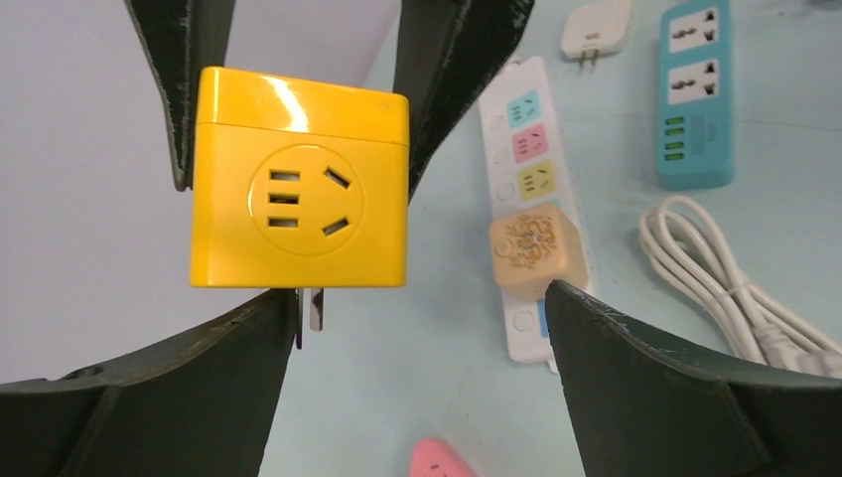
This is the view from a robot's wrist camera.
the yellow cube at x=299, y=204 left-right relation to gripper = left
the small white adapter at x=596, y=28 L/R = right
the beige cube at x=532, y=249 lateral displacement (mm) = right: 80
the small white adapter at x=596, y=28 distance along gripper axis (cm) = 35.4
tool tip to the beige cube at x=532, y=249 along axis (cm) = 11.1
